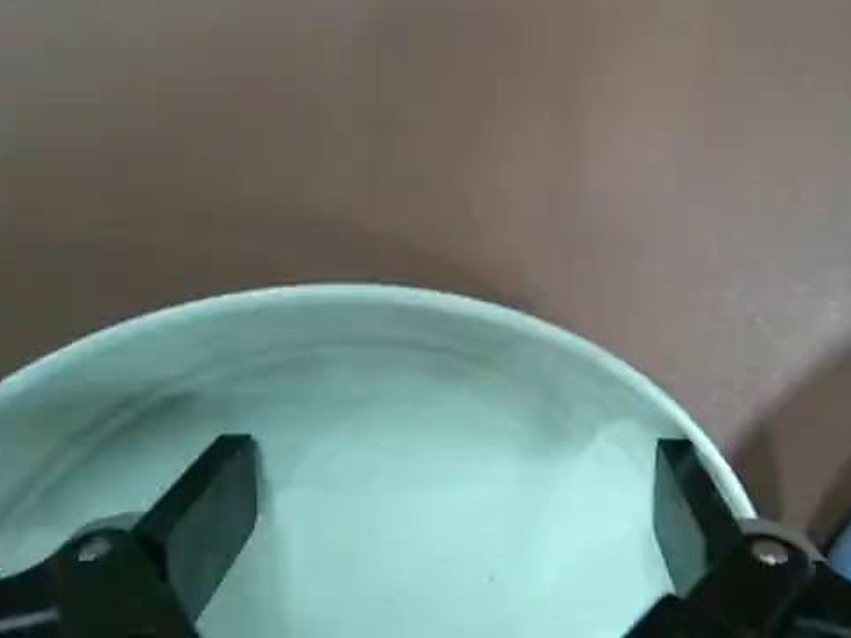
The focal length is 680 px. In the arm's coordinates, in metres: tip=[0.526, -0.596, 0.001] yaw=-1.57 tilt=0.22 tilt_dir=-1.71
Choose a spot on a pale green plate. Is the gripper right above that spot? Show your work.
Pale green plate: at (371, 428)
Where the gripper would land: (460, 447)
Error right in the picture ≈ -0.020 m
Error up in the picture ≈ 0.010 m
Picture right, in the arm's axes = (cos(yaw), sin(yaw)) = (cos(-1.57), sin(-1.57)) = (0.001, -1.000)
Picture up, in the arm's axes = (-sin(yaw), cos(yaw)) = (1.000, 0.001)
Move = error right × picture right + error up × picture up = -0.020 × (0.001, -1.000) + 0.010 × (1.000, 0.001) = (0.010, 0.020) m
New position = tip + move = (0.526, -0.596) + (0.010, 0.020) = (0.536, -0.576) m
Length of the move = √(0.010² + 0.020²) = 0.022 m
Lined up (within 0.02 m)? 0.022 ≥ 0.02, so no
